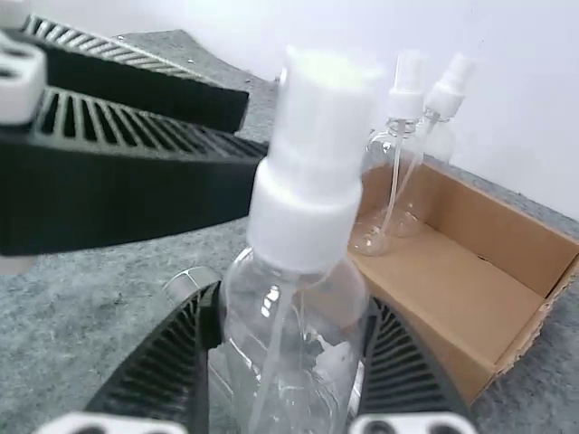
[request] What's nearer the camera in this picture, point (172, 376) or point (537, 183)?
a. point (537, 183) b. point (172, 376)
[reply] b.
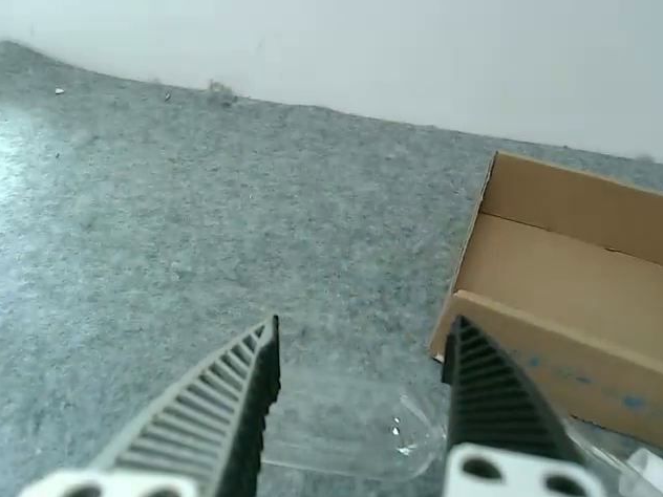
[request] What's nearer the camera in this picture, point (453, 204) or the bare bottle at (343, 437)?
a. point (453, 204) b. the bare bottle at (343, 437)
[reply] b.
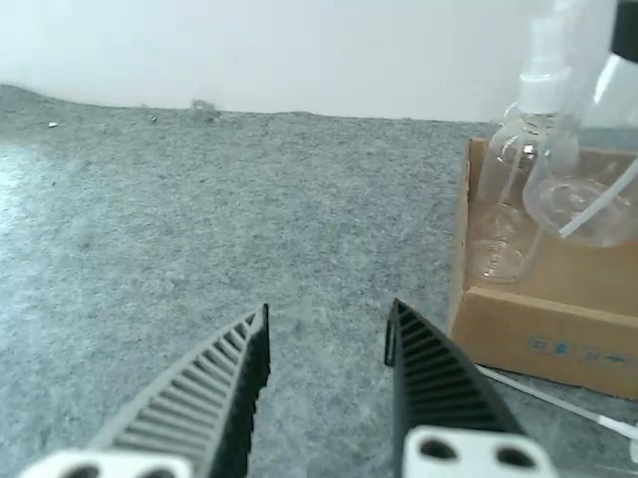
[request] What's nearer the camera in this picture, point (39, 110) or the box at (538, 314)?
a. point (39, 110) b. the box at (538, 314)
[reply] b.
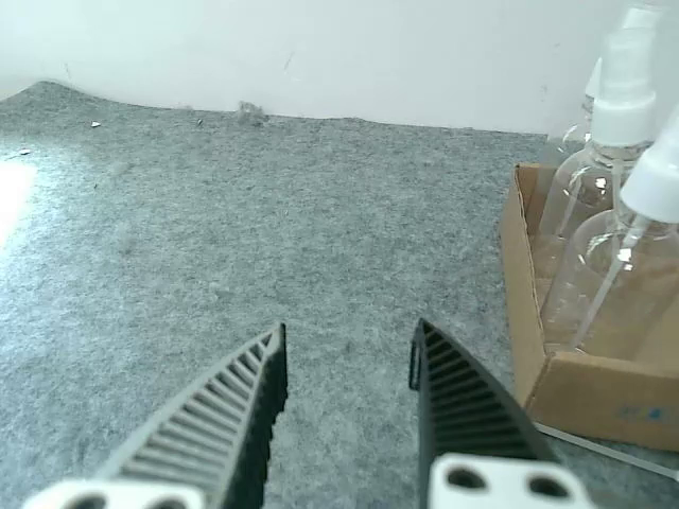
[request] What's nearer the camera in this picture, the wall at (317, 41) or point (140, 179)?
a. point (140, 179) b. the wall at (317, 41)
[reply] a.
